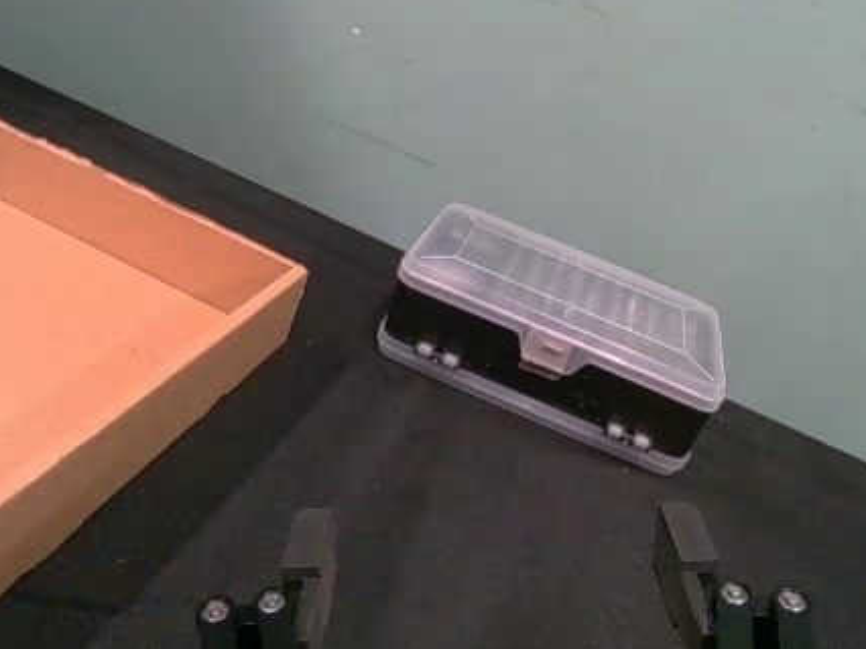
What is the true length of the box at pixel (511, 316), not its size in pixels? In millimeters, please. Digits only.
152

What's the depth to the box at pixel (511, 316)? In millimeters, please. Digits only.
353

